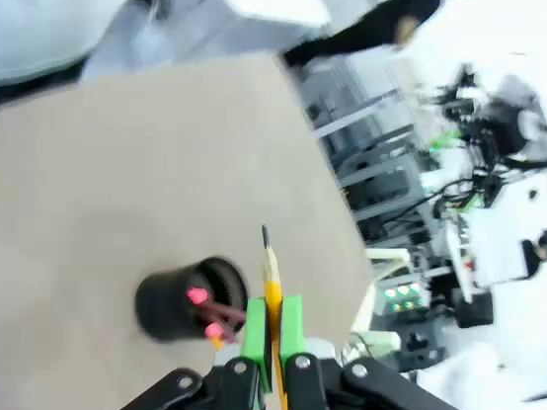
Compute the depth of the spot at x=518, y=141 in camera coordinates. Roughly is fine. Around 41cm.
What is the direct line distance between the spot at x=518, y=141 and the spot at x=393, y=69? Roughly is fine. Around 185cm.
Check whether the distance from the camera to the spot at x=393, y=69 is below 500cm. Yes.
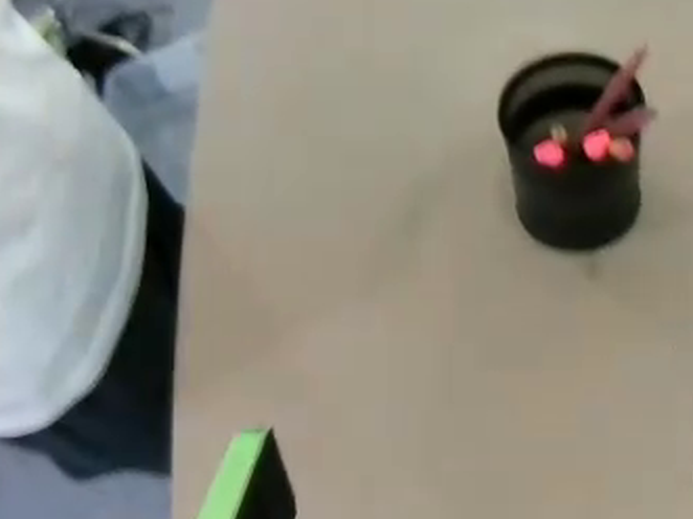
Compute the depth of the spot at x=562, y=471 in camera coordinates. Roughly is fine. Around 41cm.
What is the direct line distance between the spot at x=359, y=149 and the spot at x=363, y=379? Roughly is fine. Around 17cm.
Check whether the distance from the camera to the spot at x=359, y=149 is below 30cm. No.
